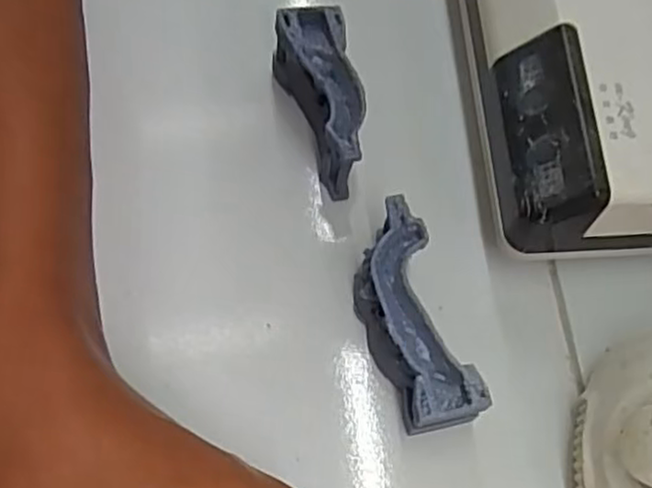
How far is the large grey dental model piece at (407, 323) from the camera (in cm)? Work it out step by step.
Edges: (386, 199), (472, 421)
Physical size ≈ 9.4 cm
Size in pixels = √((472 − 386)² + (421 − 199)²) = 238 px
Focal length ≈ 720 px
Depth = focal length × physical size ÷ size in pixels = 720 × 9.4 ÷ 238 = 28.4 cm
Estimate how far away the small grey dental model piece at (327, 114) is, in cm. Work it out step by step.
Edges: (293, 6), (347, 199)
Physical size ≈ 8.4 cm
Size in pixels = √((347 − 293)² + (199 − 6)²) = 200 px
Depth = focal length × physical size ÷ size in pixels = 720 × 8.4 ÷ 200 = 30.2 cm
